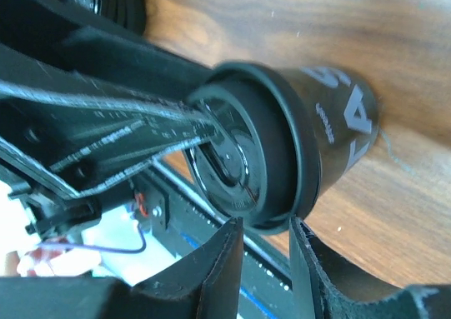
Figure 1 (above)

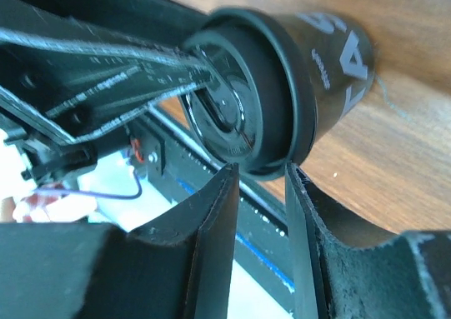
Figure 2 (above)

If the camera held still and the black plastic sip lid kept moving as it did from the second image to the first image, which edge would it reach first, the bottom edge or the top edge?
the bottom edge

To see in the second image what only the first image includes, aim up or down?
up

